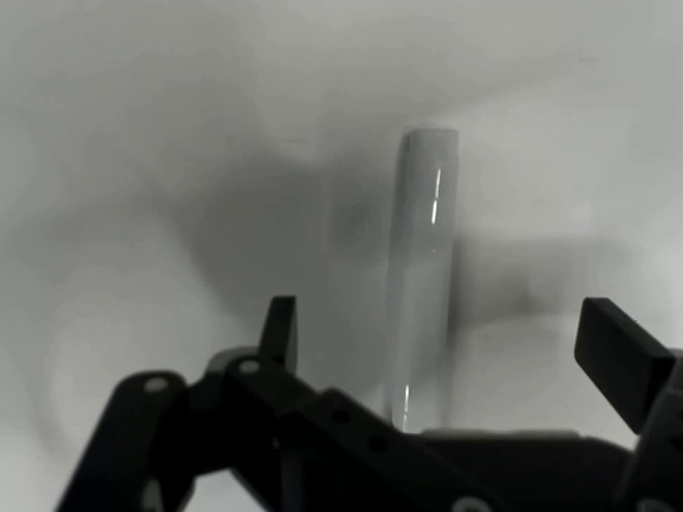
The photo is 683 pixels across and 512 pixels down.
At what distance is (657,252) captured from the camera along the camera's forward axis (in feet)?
0.65

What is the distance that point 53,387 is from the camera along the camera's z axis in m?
0.20

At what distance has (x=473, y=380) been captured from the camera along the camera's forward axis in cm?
20.9

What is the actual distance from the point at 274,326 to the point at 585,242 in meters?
0.13

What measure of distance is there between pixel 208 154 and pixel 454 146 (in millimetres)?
87

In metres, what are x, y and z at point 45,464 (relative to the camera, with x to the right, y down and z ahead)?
(-0.120, 0.085, 0.211)

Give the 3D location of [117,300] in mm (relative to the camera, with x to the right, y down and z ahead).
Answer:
(-85, 17, 196)

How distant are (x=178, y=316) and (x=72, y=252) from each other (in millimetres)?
45

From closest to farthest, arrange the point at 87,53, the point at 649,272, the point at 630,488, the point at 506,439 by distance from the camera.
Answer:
the point at 630,488 → the point at 506,439 → the point at 87,53 → the point at 649,272

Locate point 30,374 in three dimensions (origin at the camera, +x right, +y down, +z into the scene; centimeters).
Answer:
(-12.1, 4.6, 20.2)

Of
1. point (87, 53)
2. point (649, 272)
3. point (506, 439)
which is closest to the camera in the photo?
point (506, 439)

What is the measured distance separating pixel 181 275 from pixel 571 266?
0.15m

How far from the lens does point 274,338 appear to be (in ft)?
0.43

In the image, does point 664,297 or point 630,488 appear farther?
point 664,297

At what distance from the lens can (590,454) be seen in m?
0.09

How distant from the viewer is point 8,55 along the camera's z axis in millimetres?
176

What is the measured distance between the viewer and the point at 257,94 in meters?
0.18

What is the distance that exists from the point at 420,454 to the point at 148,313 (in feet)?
0.48

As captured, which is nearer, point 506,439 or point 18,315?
point 506,439

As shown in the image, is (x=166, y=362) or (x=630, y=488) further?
(x=166, y=362)

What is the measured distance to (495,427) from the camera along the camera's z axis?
215 millimetres

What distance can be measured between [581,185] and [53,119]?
0.622 feet

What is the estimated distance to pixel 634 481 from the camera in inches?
2.93
